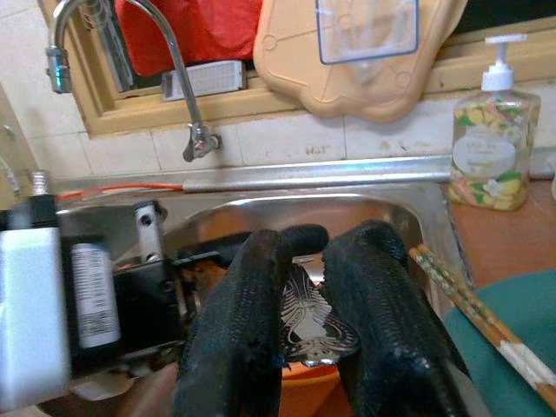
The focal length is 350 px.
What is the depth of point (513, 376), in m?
0.19
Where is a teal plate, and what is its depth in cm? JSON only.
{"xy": [522, 300], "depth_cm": 22.1}
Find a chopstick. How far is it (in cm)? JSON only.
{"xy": [526, 362], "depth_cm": 17.7}
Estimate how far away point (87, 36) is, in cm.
68.8
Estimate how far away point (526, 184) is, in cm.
38.7
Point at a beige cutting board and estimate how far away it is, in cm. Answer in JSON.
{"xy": [288, 64], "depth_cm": 53.8}
